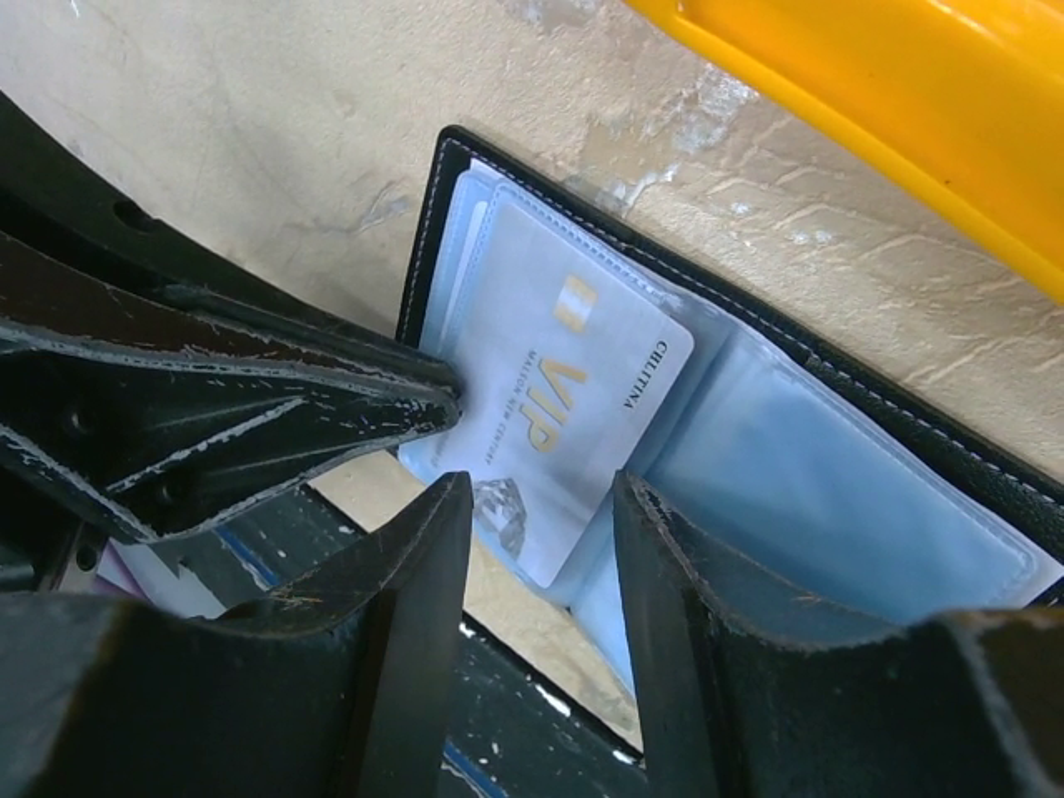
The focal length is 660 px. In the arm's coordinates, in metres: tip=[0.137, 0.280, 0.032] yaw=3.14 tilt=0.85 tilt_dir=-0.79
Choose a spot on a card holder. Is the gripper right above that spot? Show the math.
Card holder: pixel (785, 448)
Where the gripper would land: (568, 472)
Gap right in the picture ≈ 0.050 m
Gap up in the picture ≈ 0.018 m
Picture right, in the arm's axes = (cos(yaw), sin(yaw)) = (cos(3.14), sin(3.14)) = (-1.000, 0.002)
Picture up, in the arm's axes = (-sin(yaw), cos(yaw)) = (-0.002, -1.000)
Move = gap right × picture right + gap up × picture up = 0.050 × (-1.000, 0.002) + 0.018 × (-0.002, -1.000) = (-0.050, -0.018) m
Target = tip + move = (0.137, 0.280) + (-0.050, -0.018) = (0.087, 0.262) m
Length of the move = √((-0.050)² + (-0.018)²) = 0.053 m
Lined up (within 0.02 m)? 0.053 ≥ 0.02, so no
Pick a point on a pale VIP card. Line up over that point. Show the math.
Pale VIP card: pixel (567, 358)
Where the gripper would land: (568, 472)
Gap right in the picture ≈ 0.000 m
Gap up in the picture ≈ 0.029 m
Picture right, in the arm's axes = (cos(yaw), sin(yaw)) = (cos(3.14), sin(3.14)) = (-1.000, 0.002)
Picture up, in the arm's axes = (-sin(yaw), cos(yaw)) = (-0.002, -1.000)
Move = gap right × picture right + gap up × picture up = 0.000 × (-1.000, 0.002) + 0.029 × (-0.002, -1.000) = (0.000, -0.029) m
Target = tip + move = (0.137, 0.280) + (0.000, -0.029) = (0.137, 0.251) m
Length of the move = √(0.000² + (-0.029)²) = 0.029 m
Lined up before moving (within 0.02 m)? 0.029 ≥ 0.02, so no
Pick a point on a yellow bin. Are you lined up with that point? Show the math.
Yellow bin: pixel (943, 90)
Where the gripper would land: (568, 472)
Gap right in the picture ≈ 0.073 m
Gap up in the picture ≈ 0.074 m
Picture right, in the arm's axes = (cos(yaw), sin(yaw)) = (cos(3.14), sin(3.14)) = (-1.000, 0.002)
Picture up, in the arm's axes = (-sin(yaw), cos(yaw)) = (-0.002, -1.000)
Move = gap right × picture right + gap up × picture up = 0.073 × (-1.000, 0.002) + 0.074 × (-0.002, -1.000) = (-0.073, -0.074) m
Target = tip + move = (0.137, 0.280) + (-0.073, -0.074) = (0.064, 0.206) m
Length of the move = √((-0.073)² + (-0.074)²) = 0.104 m
Lined up (within 0.02 m)? 0.104 ≥ 0.02, so no
